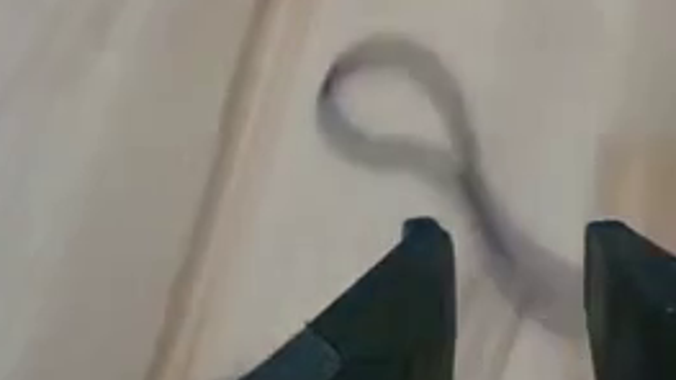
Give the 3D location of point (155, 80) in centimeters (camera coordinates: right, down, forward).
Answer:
(-4.7, -2.9, 22.7)

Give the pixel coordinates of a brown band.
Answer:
(415, 139)

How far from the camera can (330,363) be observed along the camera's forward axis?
0.07 m

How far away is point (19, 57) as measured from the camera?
0.23 metres

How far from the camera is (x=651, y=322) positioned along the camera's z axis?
0.257 feet

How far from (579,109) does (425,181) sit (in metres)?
0.05

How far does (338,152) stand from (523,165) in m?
0.05

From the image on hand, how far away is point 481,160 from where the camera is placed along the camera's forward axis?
8.95 inches

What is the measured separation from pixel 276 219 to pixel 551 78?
3.49 inches

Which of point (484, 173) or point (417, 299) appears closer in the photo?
point (417, 299)

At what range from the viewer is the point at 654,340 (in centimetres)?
7.8

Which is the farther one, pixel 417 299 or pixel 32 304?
pixel 32 304

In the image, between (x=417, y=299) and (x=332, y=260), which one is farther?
(x=332, y=260)

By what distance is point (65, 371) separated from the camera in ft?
0.67

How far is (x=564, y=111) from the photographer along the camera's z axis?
233mm

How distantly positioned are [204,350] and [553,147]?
0.350 feet

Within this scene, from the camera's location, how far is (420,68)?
234 millimetres

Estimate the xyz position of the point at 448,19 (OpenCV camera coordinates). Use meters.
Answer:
(0.033, -0.050, 0.239)
